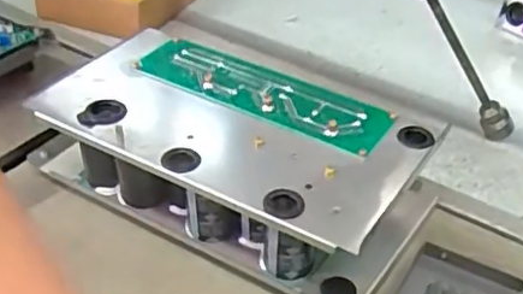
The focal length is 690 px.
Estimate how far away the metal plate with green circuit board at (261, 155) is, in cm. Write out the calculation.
Endpoints: (45, 87), (393, 201)
True size ≈ 26.7 cm
Apparent size = √((393 - 45)² + (201 - 87)²) = 366 px
Depth = focal length · true size / apparent size = 690 · 26.7 / 366 = 50.3 cm
